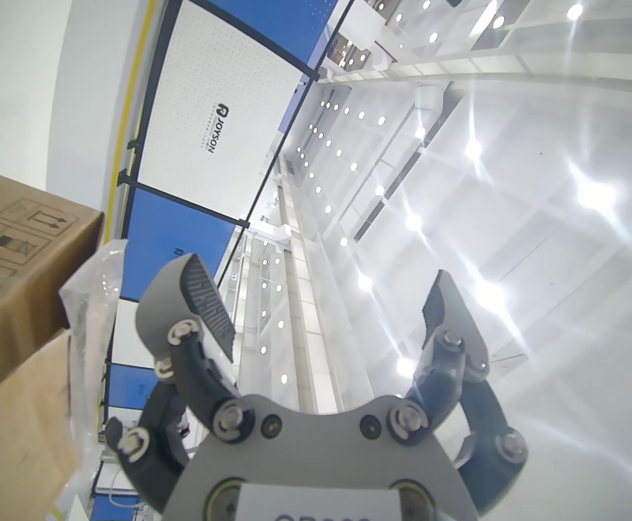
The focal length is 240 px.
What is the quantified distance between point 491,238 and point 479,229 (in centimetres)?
35.0

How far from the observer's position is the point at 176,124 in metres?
1.833

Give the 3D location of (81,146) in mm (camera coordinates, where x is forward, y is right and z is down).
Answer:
(1341, -1488, -699)

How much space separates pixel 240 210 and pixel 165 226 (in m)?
0.767

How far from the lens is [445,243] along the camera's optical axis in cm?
604.2

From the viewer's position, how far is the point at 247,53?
1666 millimetres

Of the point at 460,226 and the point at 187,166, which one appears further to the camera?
the point at 460,226

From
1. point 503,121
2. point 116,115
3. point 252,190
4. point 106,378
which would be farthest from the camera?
point 503,121

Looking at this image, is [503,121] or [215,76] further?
[503,121]

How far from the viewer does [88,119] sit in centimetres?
129.9

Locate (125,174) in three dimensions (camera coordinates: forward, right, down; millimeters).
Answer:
(1970, -1724, -747)

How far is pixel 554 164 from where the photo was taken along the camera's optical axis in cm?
460.7

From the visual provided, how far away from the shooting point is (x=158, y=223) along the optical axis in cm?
228.6

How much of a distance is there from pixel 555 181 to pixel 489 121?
2.388 m

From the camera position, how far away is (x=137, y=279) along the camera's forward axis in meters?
2.597

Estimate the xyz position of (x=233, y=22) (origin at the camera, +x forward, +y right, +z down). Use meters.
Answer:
(1.544, -0.635, -1.670)

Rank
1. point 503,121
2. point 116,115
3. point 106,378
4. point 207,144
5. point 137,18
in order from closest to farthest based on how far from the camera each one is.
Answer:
point 137,18, point 116,115, point 207,144, point 106,378, point 503,121

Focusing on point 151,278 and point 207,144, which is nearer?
point 207,144

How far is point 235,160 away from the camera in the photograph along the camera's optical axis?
82.43 inches

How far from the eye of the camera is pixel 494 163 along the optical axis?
556.2 centimetres

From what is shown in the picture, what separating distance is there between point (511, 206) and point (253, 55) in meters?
5.838

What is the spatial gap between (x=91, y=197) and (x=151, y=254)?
35.57 inches

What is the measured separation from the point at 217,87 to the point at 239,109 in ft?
0.677
